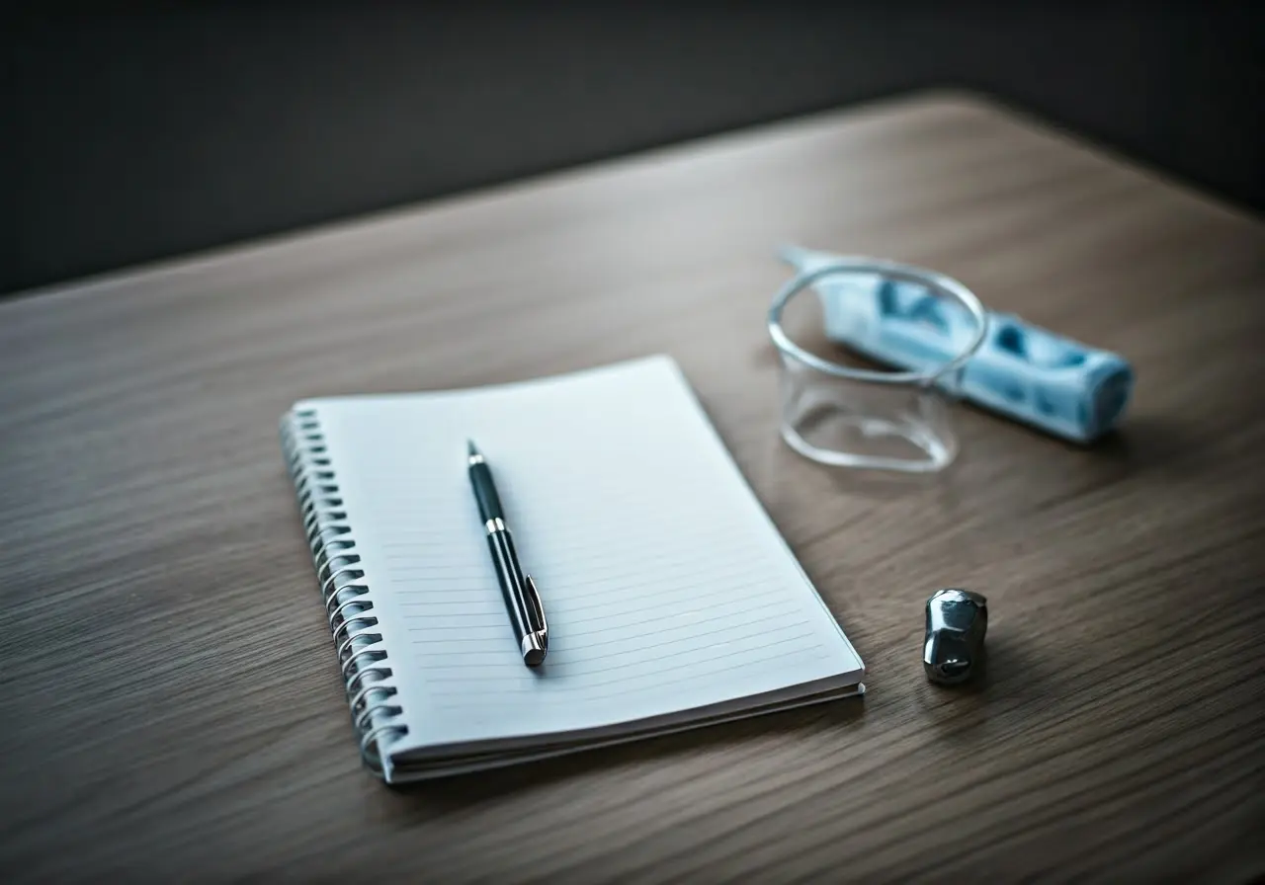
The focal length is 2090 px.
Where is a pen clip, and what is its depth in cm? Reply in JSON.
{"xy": [539, 612], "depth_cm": 82.3}
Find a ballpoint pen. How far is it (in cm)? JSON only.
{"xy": [510, 567], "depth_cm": 84.6}
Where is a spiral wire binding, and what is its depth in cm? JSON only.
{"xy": [342, 590], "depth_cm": 84.0}
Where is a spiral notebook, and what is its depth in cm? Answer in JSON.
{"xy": [590, 554], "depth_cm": 87.1}
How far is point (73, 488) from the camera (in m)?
0.92
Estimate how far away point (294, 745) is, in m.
0.78
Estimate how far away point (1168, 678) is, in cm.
81.6
